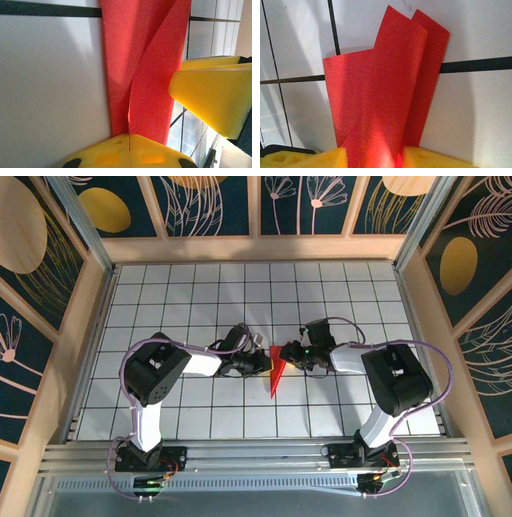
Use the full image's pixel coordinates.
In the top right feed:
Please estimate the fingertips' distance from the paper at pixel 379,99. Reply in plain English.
That's about 0.031 metres.
